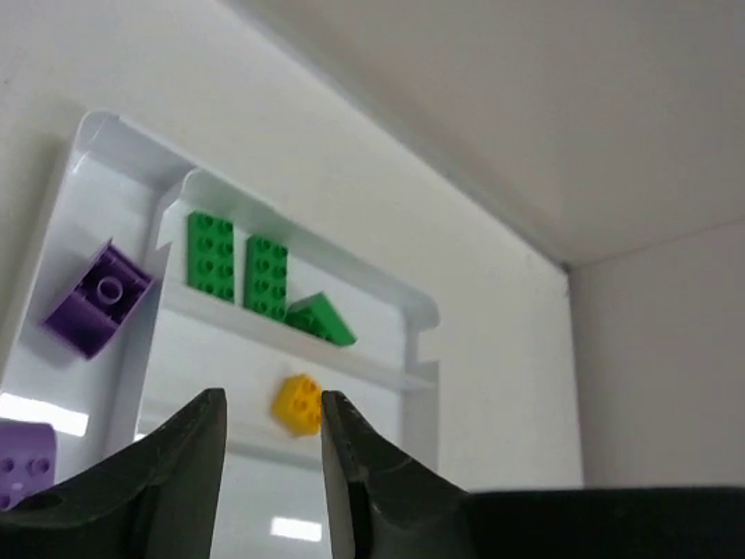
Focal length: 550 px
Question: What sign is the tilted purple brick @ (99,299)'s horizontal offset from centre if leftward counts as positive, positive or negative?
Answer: positive

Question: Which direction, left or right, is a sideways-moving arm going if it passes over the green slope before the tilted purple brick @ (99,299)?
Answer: left

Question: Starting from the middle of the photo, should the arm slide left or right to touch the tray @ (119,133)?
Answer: left

